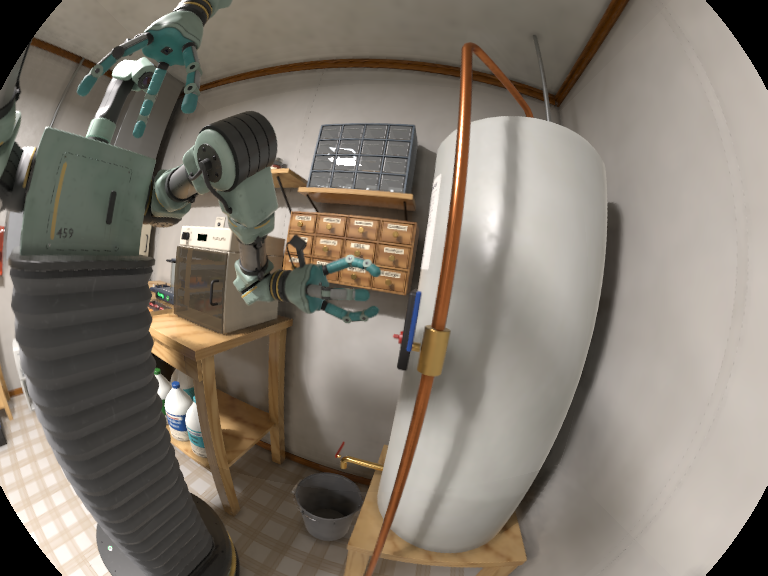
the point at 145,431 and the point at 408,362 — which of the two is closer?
the point at 145,431

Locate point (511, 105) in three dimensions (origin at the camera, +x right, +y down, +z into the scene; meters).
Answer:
(0.612, -0.876, 0.928)

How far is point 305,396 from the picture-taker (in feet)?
3.963

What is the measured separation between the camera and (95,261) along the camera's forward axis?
0.694ft

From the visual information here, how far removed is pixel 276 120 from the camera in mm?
1157

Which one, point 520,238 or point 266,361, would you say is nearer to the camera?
point 520,238

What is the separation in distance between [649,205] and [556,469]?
83.9 cm

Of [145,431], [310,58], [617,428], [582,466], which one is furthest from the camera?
[310,58]

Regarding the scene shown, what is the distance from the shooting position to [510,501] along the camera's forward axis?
0.468m

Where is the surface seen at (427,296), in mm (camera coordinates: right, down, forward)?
(100, 20, 591)

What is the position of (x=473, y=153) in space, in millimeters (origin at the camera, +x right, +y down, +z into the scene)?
(191, -287, 482)

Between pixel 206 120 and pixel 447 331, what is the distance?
2048 millimetres

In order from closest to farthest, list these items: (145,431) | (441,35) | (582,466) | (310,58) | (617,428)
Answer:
1. (145,431)
2. (617,428)
3. (582,466)
4. (441,35)
5. (310,58)

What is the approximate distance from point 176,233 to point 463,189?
1834 millimetres

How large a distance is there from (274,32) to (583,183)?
1550 mm

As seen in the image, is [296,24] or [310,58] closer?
[296,24]

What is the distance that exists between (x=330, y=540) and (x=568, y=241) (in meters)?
1.390

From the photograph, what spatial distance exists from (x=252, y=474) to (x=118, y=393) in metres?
1.186

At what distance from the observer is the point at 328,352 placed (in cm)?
116.5

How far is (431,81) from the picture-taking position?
39.01 inches

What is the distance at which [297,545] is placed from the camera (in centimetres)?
68.5

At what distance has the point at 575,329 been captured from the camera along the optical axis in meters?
0.420

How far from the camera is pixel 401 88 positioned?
1.022 metres
